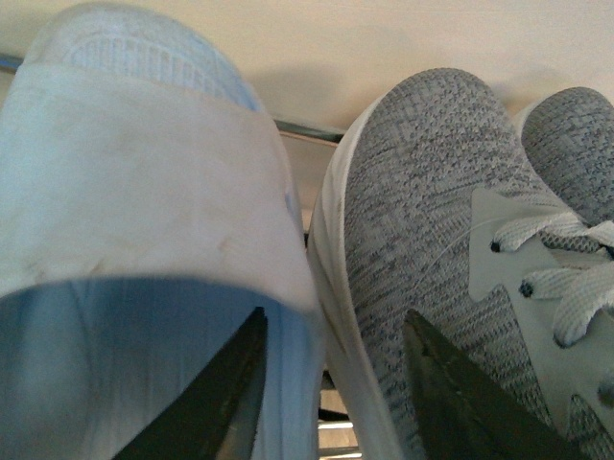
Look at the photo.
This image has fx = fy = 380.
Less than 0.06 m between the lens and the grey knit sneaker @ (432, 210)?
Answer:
No.
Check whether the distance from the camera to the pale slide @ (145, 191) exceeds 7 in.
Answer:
No.
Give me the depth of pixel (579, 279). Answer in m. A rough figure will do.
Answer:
0.09
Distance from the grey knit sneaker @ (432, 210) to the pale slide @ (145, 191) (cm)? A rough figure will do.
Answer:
9
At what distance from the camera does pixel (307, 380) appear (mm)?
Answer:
101
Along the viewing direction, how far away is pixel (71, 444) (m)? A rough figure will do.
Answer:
0.11
